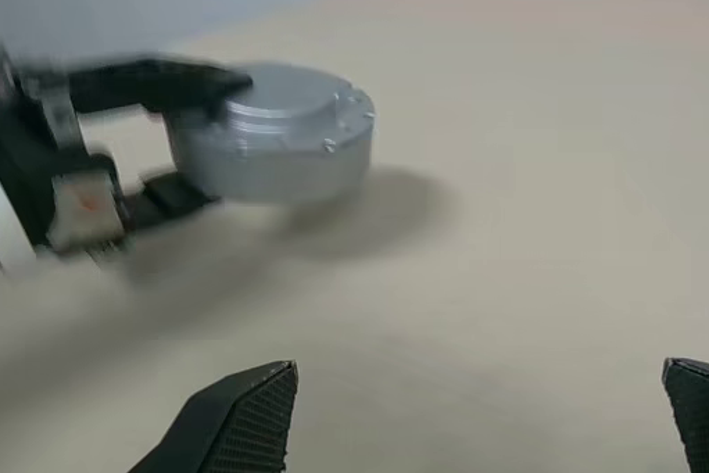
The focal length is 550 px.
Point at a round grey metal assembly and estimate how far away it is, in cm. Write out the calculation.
Pixel: (290, 140)
Opposite edges: (166, 128), (370, 137)
Size in the image = sqrt((370 - 166)**2 + (137 - 128)**2) = 204 px
Actual size ~ 8.5 cm
Depth = focal length * actual size / size in the image = 550 * 8.5 / 204 = 22.9 cm
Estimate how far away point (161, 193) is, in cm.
23.6
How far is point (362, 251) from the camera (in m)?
0.262
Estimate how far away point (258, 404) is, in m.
0.083
